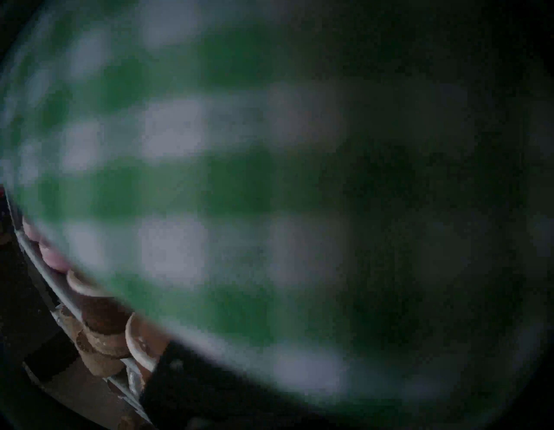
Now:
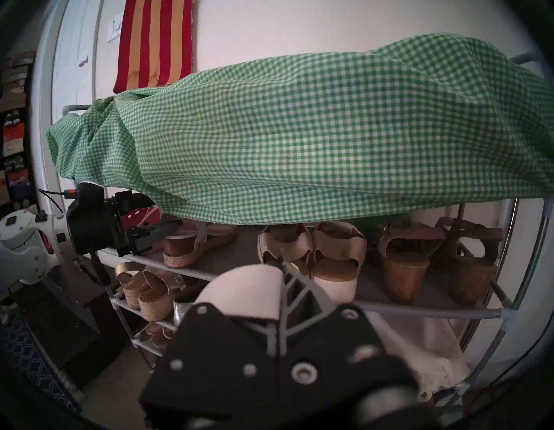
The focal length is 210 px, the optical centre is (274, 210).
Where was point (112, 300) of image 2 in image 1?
[52, 315]
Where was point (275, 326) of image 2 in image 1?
on the gripper
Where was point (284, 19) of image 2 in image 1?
out of view
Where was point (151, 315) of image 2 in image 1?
[95, 370]
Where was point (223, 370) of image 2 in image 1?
on the gripper
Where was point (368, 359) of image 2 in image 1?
on the gripper
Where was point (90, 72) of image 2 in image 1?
out of view
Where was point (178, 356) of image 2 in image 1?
on the gripper
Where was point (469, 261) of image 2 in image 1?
out of view
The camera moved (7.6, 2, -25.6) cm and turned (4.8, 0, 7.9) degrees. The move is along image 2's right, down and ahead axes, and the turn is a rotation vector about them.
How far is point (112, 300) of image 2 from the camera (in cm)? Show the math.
In image 1: (52, 315)
Lens distortion: too large to triangulate
Depth ≈ 52.3 cm
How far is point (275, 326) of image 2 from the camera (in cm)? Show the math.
In image 1: it moves with the camera, so can't triangulate
Depth ≈ 7.6 cm
